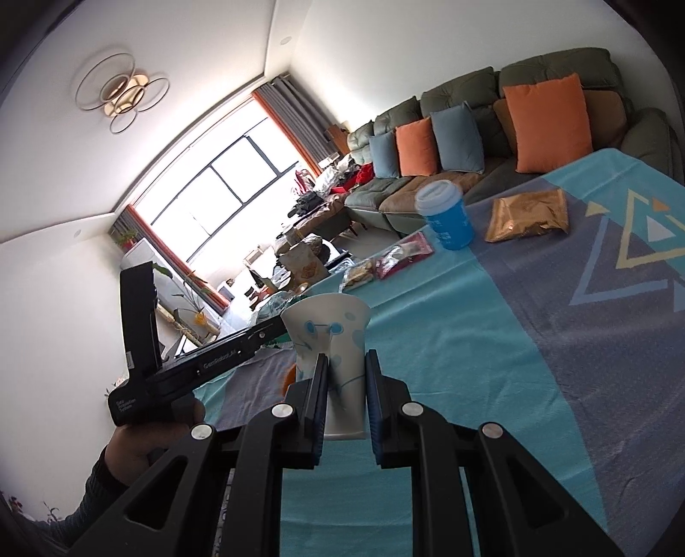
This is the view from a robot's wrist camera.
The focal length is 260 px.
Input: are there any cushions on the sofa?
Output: Yes, there are
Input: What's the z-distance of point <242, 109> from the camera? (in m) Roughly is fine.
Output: 3.1
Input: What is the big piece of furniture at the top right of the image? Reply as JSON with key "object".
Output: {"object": "sofa"}
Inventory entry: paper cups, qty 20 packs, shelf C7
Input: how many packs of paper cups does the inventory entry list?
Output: The entry lists 20 packs of paper cups.
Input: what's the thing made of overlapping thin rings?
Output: A ceiling light
